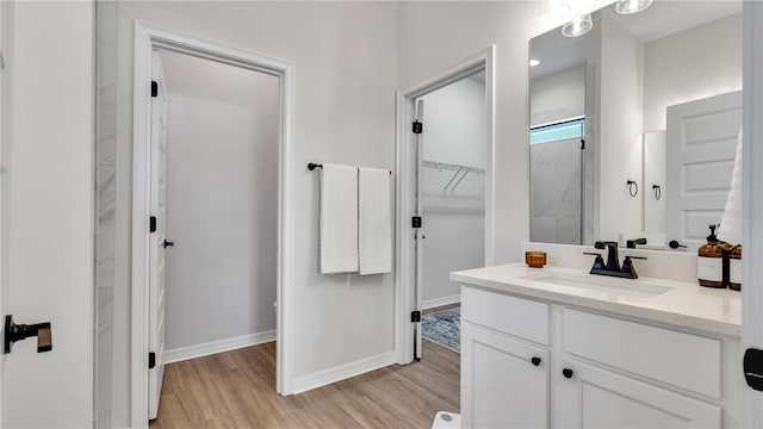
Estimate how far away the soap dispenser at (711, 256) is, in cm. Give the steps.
Edges: (713, 224), (712, 287)
Actual size ~ 21.5 cm
Size in pixels = sqrt((713 - 712)**2 + (287 - 224)**2) = 63 px
Focal length ~ 360 px
Distance from the camera = focal length * actual size / size in pixels = 360 * 21.5 / 63 = 122.9 cm
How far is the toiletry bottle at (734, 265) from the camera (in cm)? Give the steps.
Edges: (735, 245), (735, 290)
Actual size ~ 14.9 cm
Size in pixels = 290 - 245 = 45 px
Distance from the camera = focal length * actual size / size in pixels = 360 * 14.9 / 45 = 119.2 cm
